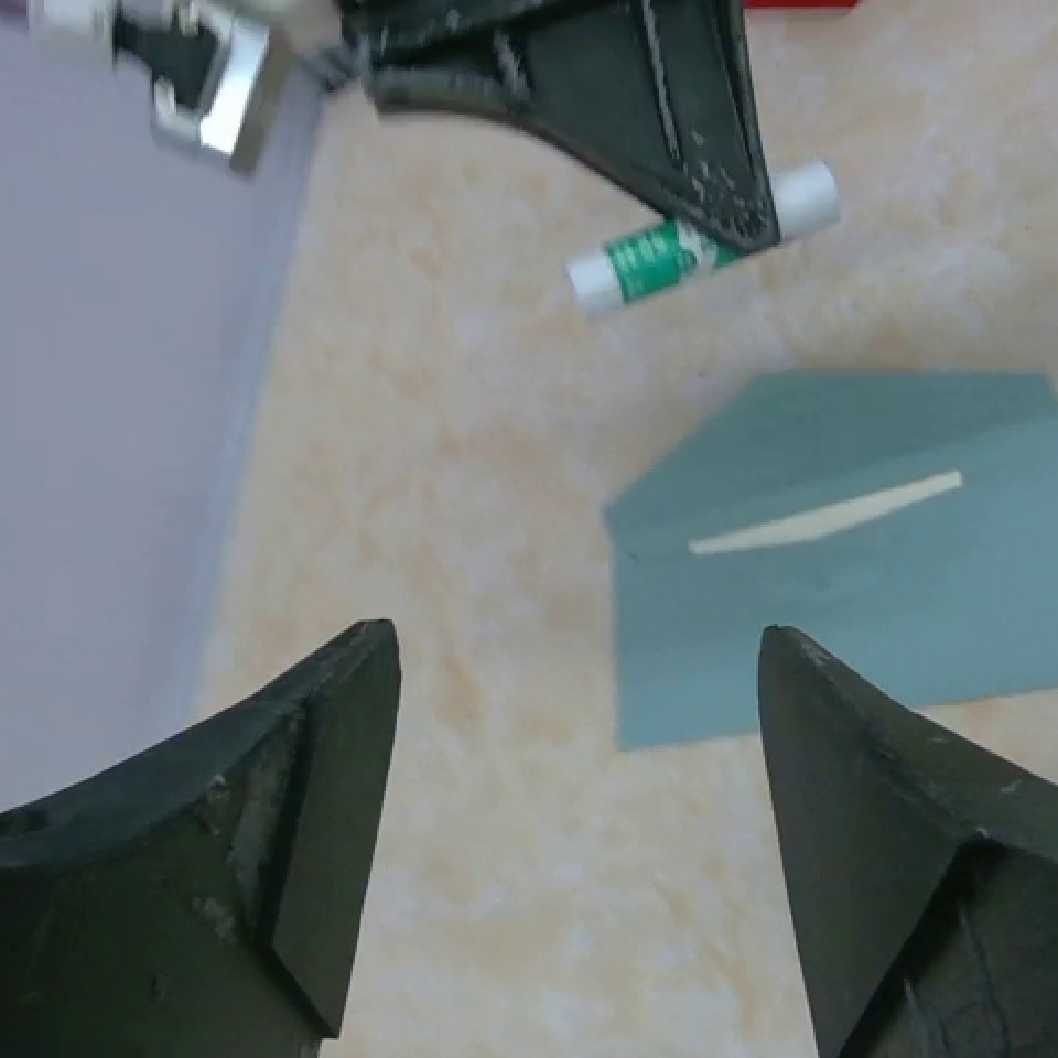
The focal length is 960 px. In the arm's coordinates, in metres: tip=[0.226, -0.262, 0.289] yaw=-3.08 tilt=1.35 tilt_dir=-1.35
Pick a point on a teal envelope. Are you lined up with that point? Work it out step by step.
Teal envelope: at (948, 594)
Going straight down, the gripper lands at: (999, 833)
Offset right in the picture ≈ -0.003 m
Offset up in the picture ≈ 0.094 m
Picture right, in the arm's axes = (cos(yaw), sin(yaw)) = (cos(-3.08), sin(-3.08)) = (-0.998, -0.062)
Picture up, in the arm's axes = (-sin(yaw), cos(yaw)) = (0.062, -0.998)
Move = offset right × picture right + offset up × picture up = -0.003 × (-0.998, -0.062) + 0.094 × (0.062, -0.998) = (0.009, -0.094) m
Goal = tip + move = (0.226, -0.262) + (0.009, -0.094) = (0.235, -0.356) m
Distance to move = √(0.009² + (-0.094)²) = 0.094 m
Lined up (within 0.02 m)? 0.094 ≥ 0.02, so no
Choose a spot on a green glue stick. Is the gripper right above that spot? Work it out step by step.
Green glue stick: at (655, 258)
Going straight down, the gripper lands at: (999, 833)
Offset right in the picture ≈ -0.024 m
Offset up in the picture ≈ 0.142 m
Picture right, in the arm's axes = (cos(yaw), sin(yaw)) = (cos(-3.08), sin(-3.08)) = (-0.998, -0.062)
Picture up, in the arm's axes = (-sin(yaw), cos(yaw)) = (0.062, -0.998)
Move = offset right × picture right + offset up × picture up = -0.024 × (-0.998, -0.062) + 0.142 × (0.062, -0.998) = (0.033, -0.140) m
Goal = tip + move = (0.226, -0.262) + (0.033, -0.140) = (0.259, -0.402) m
Distance to move = √(0.033² + (-0.140)²) = 0.144 m
Lined up (within 0.02 m)? 0.144 ≥ 0.02, so no
